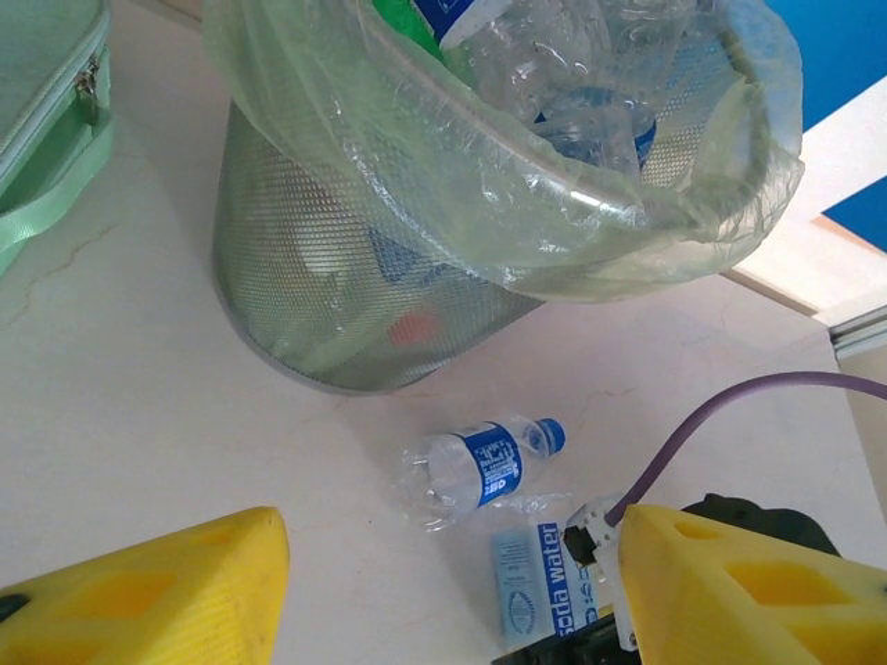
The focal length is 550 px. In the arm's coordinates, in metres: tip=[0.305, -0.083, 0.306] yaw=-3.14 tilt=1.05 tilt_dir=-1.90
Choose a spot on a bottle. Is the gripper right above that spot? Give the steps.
Bottle: pixel (469, 467)
Going straight down, the gripper lands at: (213, 605)
Offset right in the image ~ 0.139 m
Offset up in the image ~ 0.084 m
Image right, in the arm's axes = (cos(yaw), sin(yaw)) = (cos(-3.14), sin(-3.14)) = (-1.000, -0.002)
Image up, in the arm's axes = (-sin(yaw), cos(yaw)) = (0.002, -1.000)
Move = offset right * image right + offset up * image up = 0.139 * (-1.000, -0.002) + 0.084 * (0.002, -1.000) = (-0.139, -0.084) m
Goal = tip + move = (0.305, -0.083) + (-0.139, -0.084) = (0.166, -0.167) m
Length of the move = sqrt((-0.139)**2 + (-0.084)**2) = 0.162 m
Lined up (within 0.02 m)? 0.162 >= 0.02, so no
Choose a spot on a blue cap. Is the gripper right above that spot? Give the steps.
Blue cap: pixel (556, 437)
Going straight down, the gripper lands at: (213, 605)
Offset right in the image ~ 0.236 m
Offset up in the image ~ 0.126 m
Image right, in the arm's axes = (cos(yaw), sin(yaw)) = (cos(-3.14), sin(-3.14)) = (-1.000, -0.002)
Image up, in the arm's axes = (-sin(yaw), cos(yaw)) = (0.002, -1.000)
Move = offset right * image right + offset up * image up = 0.236 * (-1.000, -0.002) + 0.126 * (0.002, -1.000) = (-0.236, -0.126) m
Goal = tip + move = (0.305, -0.083) + (-0.236, -0.126) = (0.069, -0.209) m
Length of the move = sqrt((-0.236)**2 + (-0.126)**2) = 0.268 m
Lined up (within 0.02 m)? 0.268 >= 0.02, so no
